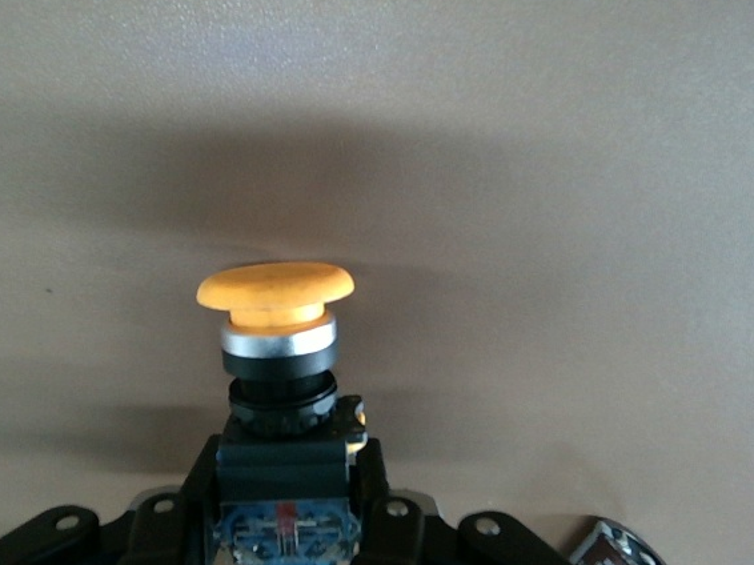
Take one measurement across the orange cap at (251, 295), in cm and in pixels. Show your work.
Real size ≈ 4.0 cm
Edge pixels: (196, 298), (353, 290)
Size in pixels = sqrt((353 - 196)^2 + (298 - 290)^2) = 157 px
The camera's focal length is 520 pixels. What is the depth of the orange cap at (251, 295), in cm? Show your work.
Depth = focal length * real size / size in pixels = 520 * 4.0 / 157 = 13.2 cm
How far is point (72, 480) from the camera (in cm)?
17.4
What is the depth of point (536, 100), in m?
0.141
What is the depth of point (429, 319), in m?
0.162
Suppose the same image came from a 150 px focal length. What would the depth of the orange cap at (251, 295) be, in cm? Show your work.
Depth = focal length * real size / size in pixels = 150 * 4.0 / 157 = 3.8 cm
